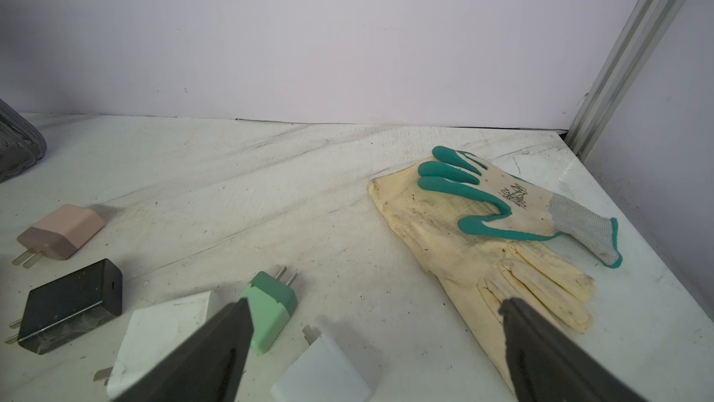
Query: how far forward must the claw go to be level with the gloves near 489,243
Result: 16.6 cm
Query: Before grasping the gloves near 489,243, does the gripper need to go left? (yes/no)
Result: No
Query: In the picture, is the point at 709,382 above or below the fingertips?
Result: Below
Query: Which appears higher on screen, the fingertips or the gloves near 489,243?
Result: The gloves near 489,243
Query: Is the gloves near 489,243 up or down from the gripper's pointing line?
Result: Down
